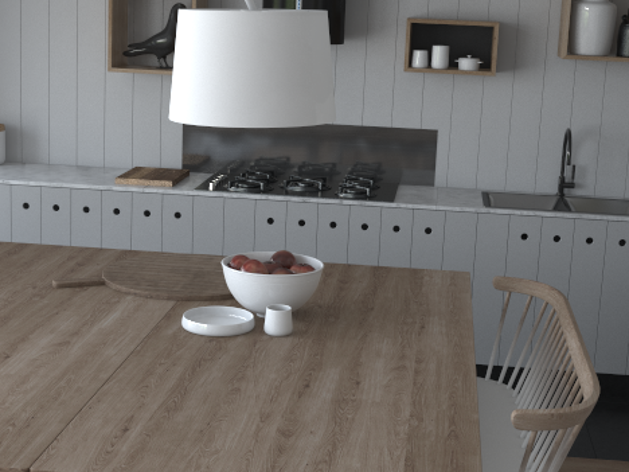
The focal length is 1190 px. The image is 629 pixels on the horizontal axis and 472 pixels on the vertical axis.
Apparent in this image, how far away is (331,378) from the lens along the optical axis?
10.2ft

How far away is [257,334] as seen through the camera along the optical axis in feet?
11.4

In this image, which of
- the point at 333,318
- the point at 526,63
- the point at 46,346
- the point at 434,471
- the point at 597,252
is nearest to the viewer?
the point at 434,471

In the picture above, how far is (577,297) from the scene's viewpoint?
18.6ft

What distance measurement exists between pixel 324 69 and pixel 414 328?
0.91 metres

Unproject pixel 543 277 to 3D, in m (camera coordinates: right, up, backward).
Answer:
(1.10, -0.20, -5.67)

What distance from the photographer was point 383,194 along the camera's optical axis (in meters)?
5.88

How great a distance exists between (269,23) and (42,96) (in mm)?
3647

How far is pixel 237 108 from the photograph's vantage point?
299 centimetres

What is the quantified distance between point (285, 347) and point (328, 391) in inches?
14.9

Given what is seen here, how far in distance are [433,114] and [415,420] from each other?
3506 millimetres

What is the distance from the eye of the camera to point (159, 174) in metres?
6.07

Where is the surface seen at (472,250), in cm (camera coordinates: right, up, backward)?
(76, -7, -568)

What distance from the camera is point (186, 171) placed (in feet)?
20.3

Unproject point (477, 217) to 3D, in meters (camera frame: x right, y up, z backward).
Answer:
(0.85, 0.10, -6.20)

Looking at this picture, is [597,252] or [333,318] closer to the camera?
[333,318]

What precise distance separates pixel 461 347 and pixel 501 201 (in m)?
2.76

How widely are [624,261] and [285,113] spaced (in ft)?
10.0

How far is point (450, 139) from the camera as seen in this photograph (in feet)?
20.2

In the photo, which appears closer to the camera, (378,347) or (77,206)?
(378,347)

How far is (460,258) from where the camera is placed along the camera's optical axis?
5.69 m

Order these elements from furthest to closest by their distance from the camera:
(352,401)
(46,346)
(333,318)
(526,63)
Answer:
1. (526,63)
2. (333,318)
3. (46,346)
4. (352,401)

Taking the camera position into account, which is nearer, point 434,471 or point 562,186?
point 434,471
